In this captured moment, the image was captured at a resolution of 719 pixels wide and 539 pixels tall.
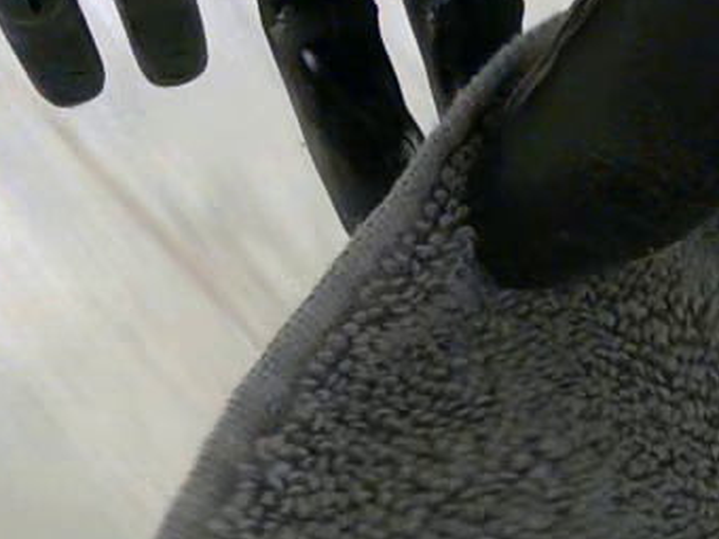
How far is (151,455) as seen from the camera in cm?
51.2

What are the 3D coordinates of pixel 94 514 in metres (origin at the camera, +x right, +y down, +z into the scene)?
(-0.161, 0.150, 0.509)

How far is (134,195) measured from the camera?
0.531m

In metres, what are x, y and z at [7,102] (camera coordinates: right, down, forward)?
(-0.219, -0.104, 0.541)

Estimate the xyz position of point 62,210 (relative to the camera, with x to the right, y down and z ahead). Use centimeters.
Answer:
(-18.4, -3.6, 53.2)

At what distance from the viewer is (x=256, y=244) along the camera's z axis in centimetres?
52.2

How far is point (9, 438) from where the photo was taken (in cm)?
51.7

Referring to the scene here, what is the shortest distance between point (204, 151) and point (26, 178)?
11.2 centimetres

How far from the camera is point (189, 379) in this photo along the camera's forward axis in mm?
516

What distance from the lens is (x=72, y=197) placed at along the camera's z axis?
53.2cm

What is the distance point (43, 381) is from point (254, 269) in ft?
0.482

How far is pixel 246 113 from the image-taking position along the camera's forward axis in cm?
53.3

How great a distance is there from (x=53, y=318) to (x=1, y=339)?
0.035 meters

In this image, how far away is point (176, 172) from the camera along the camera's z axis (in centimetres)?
53.1

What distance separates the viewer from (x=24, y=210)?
0.532m
